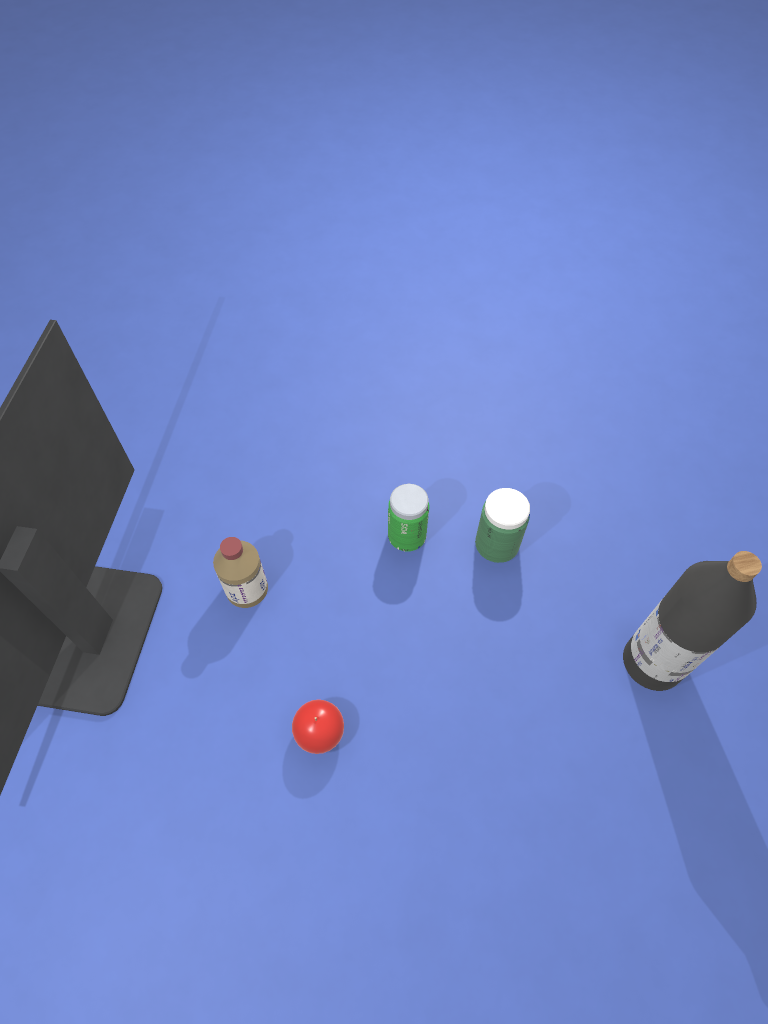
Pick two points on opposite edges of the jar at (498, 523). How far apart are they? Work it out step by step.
Real size ~ 6.8 cm
Endpoints: (480, 517), (524, 532)
Apparent size = sqrt((524 - 480)**2 + (532 - 517)**2) = 46 px
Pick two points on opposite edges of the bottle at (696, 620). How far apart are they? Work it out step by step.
Real size ~ 8.6 cm
Endpoints: (670, 590), (719, 645)
Apparent size = sqrt((719 - 670)**2 + (645 - 590)**2) = 74 px
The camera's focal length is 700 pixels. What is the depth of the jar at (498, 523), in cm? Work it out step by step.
Depth = focal length * real size / apparent size = 700 * 6.8 / 46 = 103.5 cm
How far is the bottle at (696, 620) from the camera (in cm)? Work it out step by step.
Depth = focal length * real size / apparent size = 700 * 8.6 / 74 = 81.4 cm
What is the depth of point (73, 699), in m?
0.988
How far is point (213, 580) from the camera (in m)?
1.096
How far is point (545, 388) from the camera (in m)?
1.302
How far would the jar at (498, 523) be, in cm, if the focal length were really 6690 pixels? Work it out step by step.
Depth = focal length * real size / apparent size = 6690 * 6.8 / 46 = 989.0 cm
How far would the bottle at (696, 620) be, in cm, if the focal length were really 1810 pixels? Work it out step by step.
Depth = focal length * real size / apparent size = 1810 * 8.6 / 74 = 210.4 cm
